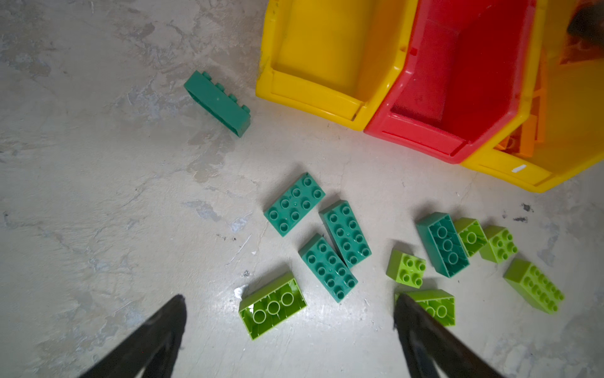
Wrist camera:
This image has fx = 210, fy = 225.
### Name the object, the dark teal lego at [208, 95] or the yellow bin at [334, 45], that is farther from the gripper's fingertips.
yellow bin

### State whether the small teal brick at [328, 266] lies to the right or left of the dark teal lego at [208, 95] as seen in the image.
right

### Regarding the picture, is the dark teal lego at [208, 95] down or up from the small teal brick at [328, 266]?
up

